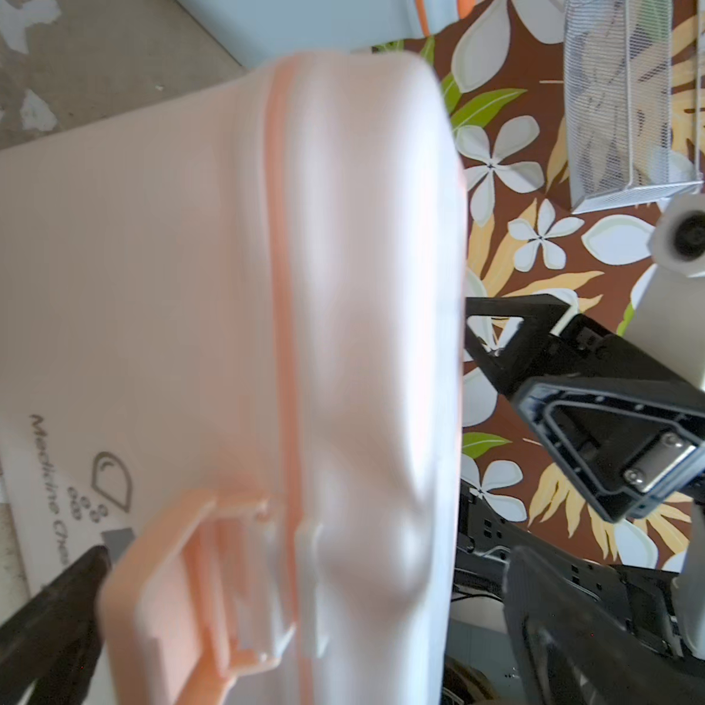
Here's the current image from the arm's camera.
[INFO] finger-to-peach latch located at (174, 580) gap (millimetres): 35
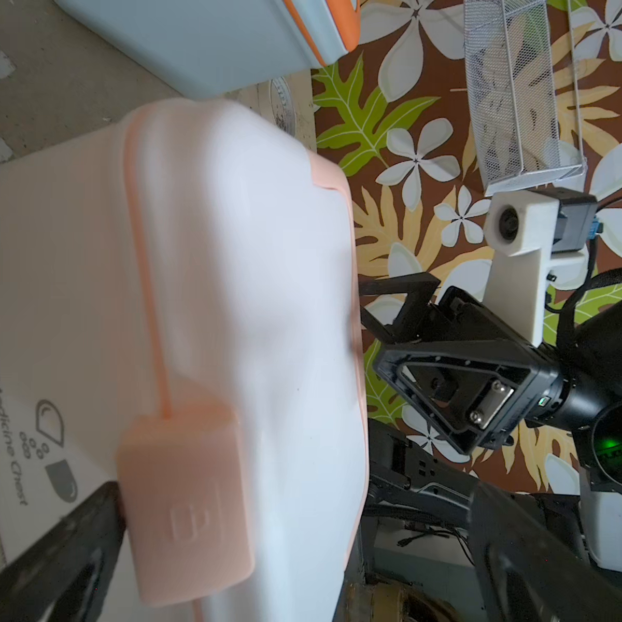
[INFO] finger-to-peach latch located at (187, 506) gap (millimetres): 29
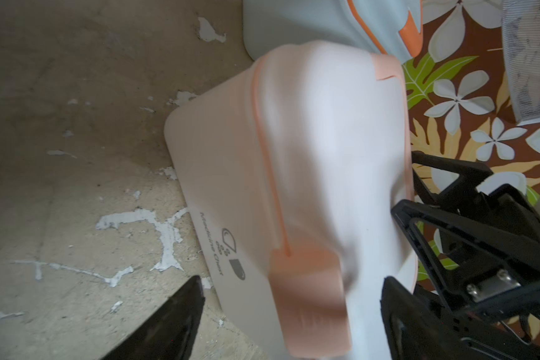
[INFO] finger-to-peach latch located at (305, 297) gap (millimetres): 7
